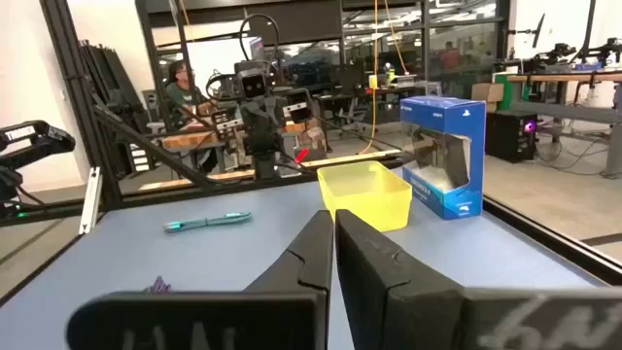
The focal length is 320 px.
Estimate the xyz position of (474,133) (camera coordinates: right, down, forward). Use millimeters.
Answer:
(244, -56, 461)

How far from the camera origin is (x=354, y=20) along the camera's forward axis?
13.317 feet

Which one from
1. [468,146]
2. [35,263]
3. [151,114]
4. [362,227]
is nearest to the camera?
[362,227]

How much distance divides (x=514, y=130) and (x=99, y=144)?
10.642 feet

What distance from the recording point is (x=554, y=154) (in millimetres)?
2960

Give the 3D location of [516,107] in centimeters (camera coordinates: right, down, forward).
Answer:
(209.7, -64.9, 314.6)

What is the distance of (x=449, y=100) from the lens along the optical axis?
49.5 centimetres

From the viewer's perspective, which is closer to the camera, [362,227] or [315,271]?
[315,271]

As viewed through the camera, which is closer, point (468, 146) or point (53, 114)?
point (468, 146)

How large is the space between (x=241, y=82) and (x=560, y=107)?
3.188 metres

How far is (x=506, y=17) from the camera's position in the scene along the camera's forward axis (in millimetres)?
4296

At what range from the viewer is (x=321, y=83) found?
403.3cm

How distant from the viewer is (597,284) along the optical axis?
0.330 meters

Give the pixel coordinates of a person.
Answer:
(180, 92)

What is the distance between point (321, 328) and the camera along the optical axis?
0.117 ft

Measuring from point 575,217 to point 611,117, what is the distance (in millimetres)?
1042

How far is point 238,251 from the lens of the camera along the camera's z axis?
19.08 inches

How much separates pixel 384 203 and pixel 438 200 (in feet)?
0.337
